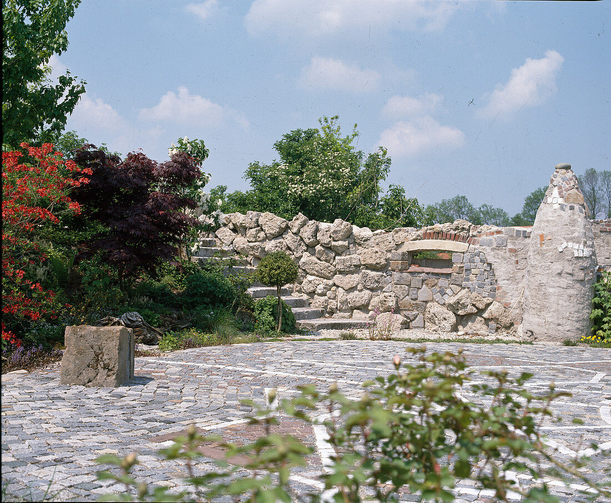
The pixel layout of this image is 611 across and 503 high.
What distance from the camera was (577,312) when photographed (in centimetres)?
881

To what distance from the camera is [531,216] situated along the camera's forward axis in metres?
39.8

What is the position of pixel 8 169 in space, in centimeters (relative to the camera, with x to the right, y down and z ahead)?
(-374, -103, 620)

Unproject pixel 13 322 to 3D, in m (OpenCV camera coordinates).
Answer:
(-3.89, 0.95, 6.55)

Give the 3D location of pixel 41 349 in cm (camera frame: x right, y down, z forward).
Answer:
(-339, 126, 632)

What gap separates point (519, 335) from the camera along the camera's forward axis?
9.49 m

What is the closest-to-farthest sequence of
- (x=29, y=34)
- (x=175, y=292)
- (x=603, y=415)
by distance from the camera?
(x=603, y=415), (x=29, y=34), (x=175, y=292)

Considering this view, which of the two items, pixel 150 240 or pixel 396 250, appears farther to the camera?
pixel 396 250

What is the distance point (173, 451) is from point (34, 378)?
4.82 meters

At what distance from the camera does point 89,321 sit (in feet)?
24.2

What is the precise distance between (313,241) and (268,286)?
4.94 ft

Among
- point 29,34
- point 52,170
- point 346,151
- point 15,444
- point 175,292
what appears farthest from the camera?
point 346,151

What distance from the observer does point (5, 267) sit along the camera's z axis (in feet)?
20.1

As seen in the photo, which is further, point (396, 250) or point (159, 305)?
point (396, 250)

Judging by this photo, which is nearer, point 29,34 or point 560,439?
point 560,439

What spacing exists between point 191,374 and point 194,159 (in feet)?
15.3

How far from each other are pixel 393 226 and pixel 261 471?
11.4m

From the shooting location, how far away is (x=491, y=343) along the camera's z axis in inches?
351

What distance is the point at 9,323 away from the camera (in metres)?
6.47

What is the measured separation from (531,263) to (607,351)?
194 centimetres

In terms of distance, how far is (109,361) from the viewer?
17.1ft

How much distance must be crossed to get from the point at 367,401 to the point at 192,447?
0.56m

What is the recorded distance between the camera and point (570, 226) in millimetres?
8867
